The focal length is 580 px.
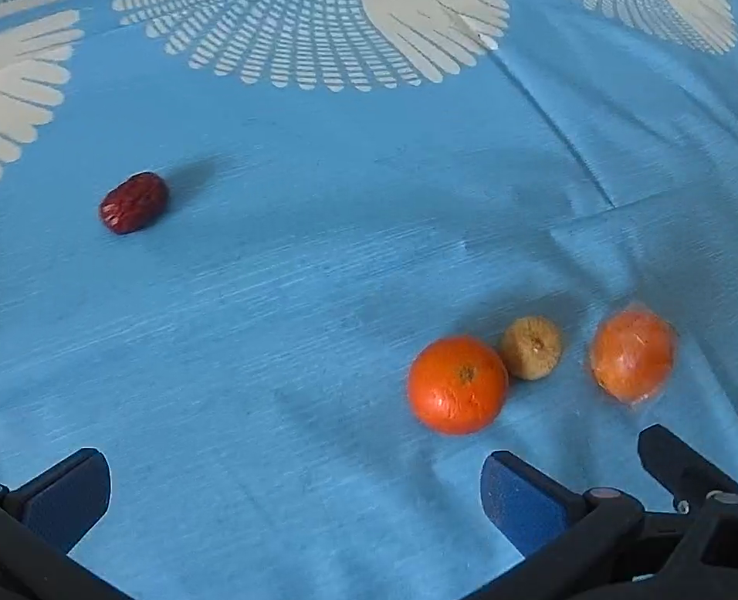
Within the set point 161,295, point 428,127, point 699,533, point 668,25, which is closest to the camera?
point 699,533

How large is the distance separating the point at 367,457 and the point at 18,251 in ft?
0.58

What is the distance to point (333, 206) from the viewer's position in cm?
25.4

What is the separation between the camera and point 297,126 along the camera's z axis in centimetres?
27.6

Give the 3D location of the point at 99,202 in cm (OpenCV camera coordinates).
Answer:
(-12.2, -4.6, 24.0)

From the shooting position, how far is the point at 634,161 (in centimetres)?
30.1

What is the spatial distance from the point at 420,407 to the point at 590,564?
0.431ft

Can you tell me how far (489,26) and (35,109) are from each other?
282mm

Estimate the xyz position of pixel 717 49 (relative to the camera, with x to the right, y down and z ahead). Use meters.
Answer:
(0.307, -0.215, 0.395)

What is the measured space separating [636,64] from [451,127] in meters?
0.18

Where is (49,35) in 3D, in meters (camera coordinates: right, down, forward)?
(-0.186, -0.161, 0.279)

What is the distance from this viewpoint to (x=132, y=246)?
0.23m

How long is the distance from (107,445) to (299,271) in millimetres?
104

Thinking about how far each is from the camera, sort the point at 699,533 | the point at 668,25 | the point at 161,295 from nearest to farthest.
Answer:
the point at 699,533
the point at 161,295
the point at 668,25

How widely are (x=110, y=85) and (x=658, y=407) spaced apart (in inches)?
12.47

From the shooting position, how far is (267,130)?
272 mm

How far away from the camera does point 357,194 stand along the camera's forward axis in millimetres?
260

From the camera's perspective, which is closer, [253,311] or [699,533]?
[699,533]

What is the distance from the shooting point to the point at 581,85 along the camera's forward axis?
327 millimetres

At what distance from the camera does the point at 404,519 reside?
19.5 centimetres

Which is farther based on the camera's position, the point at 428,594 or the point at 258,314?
the point at 258,314

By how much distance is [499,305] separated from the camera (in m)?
0.24
